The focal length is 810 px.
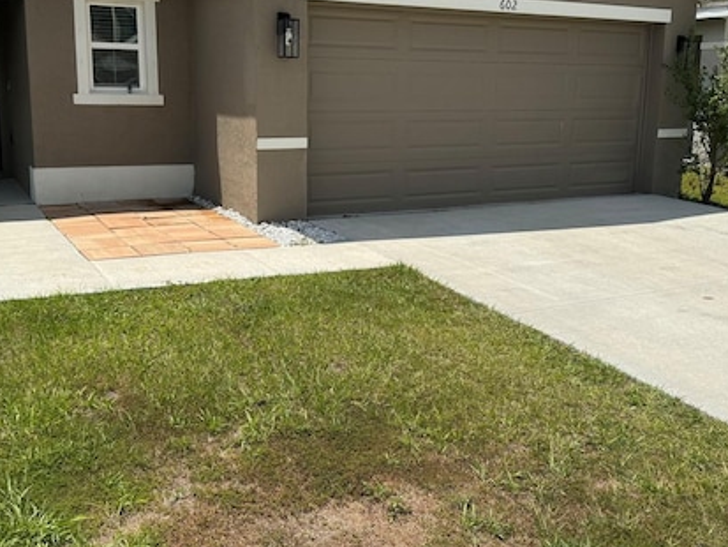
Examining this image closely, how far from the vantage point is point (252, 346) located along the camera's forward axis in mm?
4961

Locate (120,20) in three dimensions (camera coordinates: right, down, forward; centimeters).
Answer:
(-301, -313, 982)

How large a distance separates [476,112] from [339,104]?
6.31ft

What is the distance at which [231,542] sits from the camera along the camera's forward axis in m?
3.08

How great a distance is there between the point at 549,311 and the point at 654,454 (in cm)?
225

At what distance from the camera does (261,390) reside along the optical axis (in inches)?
170

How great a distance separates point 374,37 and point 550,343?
201 inches

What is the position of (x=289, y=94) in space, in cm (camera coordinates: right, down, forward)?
(-79, -190, 853)

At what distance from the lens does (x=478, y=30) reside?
9.84 meters

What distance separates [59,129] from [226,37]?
2438mm

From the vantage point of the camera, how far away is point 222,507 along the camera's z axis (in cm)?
330

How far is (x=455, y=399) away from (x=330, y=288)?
216 cm

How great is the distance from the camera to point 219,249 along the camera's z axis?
762 centimetres

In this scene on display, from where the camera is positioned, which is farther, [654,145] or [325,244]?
[654,145]

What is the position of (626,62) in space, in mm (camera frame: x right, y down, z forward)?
(3581, -2877, 11042)

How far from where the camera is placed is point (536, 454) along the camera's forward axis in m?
3.83

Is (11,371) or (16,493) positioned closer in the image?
(16,493)

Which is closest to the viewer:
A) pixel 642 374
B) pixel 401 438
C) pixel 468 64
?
pixel 401 438

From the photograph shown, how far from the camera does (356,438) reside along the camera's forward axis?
12.7 ft

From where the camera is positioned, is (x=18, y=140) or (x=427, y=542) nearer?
(x=427, y=542)

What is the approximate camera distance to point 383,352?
4961 mm

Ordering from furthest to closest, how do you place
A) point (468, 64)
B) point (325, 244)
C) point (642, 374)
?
point (468, 64), point (325, 244), point (642, 374)

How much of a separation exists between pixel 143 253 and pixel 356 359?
3.31 m
